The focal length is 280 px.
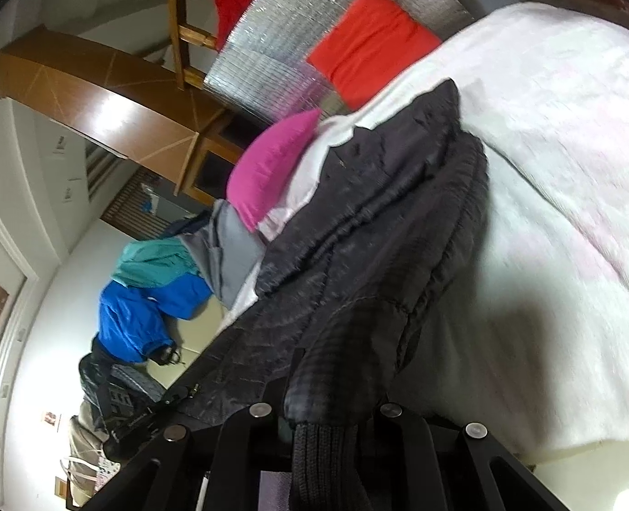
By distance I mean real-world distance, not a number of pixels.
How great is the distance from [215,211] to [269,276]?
64.5cm

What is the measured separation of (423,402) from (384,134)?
426mm

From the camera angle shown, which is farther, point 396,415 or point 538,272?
point 538,272

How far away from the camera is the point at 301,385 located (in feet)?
0.255

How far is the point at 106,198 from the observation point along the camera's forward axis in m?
3.703

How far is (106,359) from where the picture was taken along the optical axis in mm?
779

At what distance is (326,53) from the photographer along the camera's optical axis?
2.694 ft

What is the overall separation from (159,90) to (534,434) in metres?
1.531

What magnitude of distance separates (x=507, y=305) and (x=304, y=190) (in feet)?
2.279

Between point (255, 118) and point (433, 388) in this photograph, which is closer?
point (433, 388)

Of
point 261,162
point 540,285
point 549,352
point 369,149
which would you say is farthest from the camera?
point 261,162

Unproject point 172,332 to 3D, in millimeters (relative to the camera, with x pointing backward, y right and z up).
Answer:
(-833, -482, -248)

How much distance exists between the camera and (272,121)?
46.02 inches

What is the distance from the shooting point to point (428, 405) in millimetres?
171

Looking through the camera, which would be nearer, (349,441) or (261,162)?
(349,441)

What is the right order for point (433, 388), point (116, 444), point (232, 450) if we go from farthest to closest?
1. point (116, 444)
2. point (433, 388)
3. point (232, 450)

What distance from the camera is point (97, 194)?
3.367 metres

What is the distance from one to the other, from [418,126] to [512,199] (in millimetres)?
182

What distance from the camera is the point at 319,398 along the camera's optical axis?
7.3 centimetres

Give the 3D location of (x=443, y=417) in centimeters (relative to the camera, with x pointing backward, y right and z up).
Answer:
(-15.8, 9.1, -11.2)

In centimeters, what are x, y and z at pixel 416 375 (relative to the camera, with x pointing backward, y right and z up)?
(-19.1, 7.8, -9.0)

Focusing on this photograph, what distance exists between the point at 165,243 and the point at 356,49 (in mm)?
1002

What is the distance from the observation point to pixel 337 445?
61 mm
